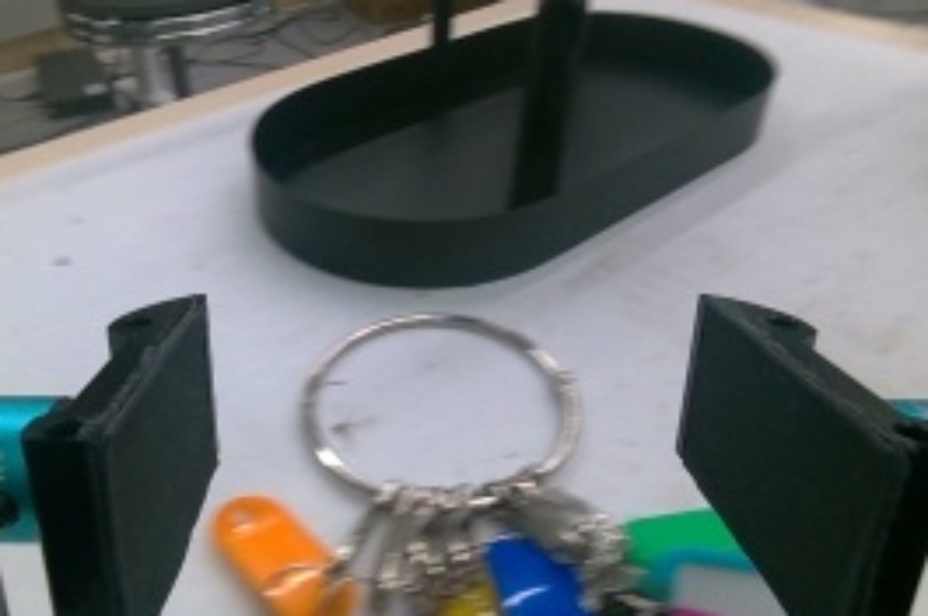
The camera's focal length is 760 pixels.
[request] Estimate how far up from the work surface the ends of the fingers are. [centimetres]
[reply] The tips are 9.2 cm up.
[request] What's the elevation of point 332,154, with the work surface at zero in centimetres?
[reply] Its height is 0.0 cm.
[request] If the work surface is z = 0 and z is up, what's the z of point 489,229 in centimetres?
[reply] Its height is 2.4 cm.
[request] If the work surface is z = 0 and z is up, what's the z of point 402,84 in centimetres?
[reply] Its height is 1.8 cm.
